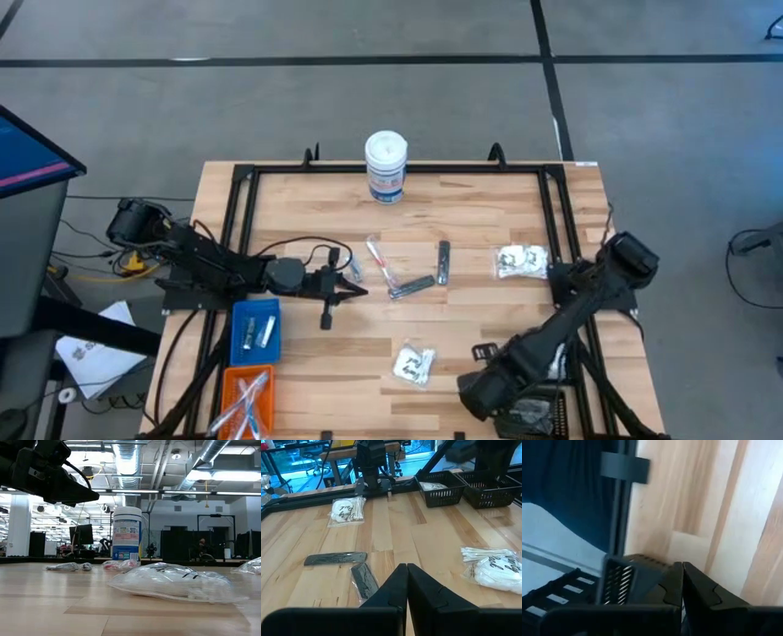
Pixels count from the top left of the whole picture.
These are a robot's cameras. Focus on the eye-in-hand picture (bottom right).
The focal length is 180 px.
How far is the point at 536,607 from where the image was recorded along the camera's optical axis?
13.55 inches

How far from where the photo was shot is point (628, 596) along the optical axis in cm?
20.0

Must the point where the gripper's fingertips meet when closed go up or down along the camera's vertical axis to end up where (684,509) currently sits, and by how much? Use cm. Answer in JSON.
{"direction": "up", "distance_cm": 4.8}

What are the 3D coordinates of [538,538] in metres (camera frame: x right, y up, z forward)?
(-0.849, -0.006, 1.376)

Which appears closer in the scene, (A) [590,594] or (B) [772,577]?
(B) [772,577]

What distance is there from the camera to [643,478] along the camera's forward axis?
18.3cm

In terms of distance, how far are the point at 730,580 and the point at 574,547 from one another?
1.26m

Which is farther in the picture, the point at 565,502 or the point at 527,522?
the point at 527,522

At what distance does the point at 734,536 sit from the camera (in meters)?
0.17

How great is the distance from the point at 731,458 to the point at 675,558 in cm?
11.3

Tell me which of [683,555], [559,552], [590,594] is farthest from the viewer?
[559,552]

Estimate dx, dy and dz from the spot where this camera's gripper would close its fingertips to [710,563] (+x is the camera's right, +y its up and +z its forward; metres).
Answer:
(0.043, -0.008, 0.075)

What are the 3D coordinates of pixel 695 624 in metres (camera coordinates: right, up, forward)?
(0.018, -0.037, 0.073)

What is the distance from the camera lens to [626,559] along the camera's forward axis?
0.590 feet

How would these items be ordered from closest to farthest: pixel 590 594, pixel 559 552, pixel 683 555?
1. pixel 683 555
2. pixel 590 594
3. pixel 559 552

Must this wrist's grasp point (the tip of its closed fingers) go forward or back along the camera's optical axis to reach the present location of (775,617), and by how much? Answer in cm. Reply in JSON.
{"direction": "back", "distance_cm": 7.5}

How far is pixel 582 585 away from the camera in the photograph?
1.393 feet

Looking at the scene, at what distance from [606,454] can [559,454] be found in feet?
0.88

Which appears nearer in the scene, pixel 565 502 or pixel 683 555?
pixel 683 555

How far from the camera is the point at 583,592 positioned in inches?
15.72

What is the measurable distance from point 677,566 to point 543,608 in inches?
13.76

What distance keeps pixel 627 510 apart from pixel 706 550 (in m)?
0.10

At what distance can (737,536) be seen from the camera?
0.17m

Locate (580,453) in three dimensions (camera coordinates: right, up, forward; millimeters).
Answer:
(-153, 180, 386)

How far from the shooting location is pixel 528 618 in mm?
323

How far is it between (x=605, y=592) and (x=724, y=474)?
6.36 inches

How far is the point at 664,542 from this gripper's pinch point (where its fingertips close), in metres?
0.09
